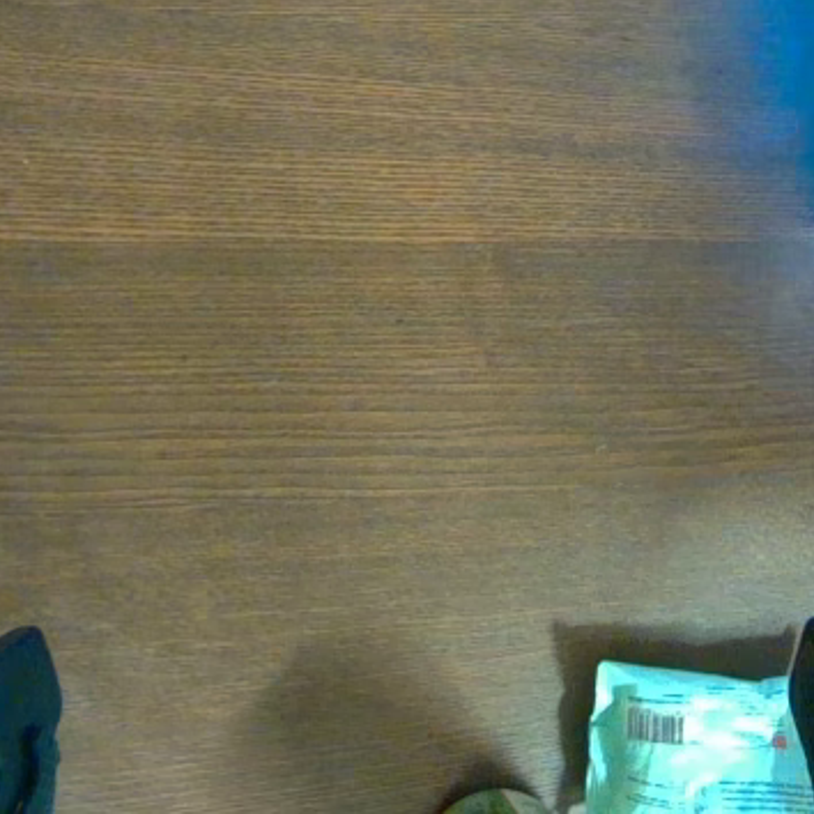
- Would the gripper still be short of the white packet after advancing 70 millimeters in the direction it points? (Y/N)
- Y
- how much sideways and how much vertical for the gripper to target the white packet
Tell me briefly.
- Shift it 110 millimeters right and 190 millimeters down.
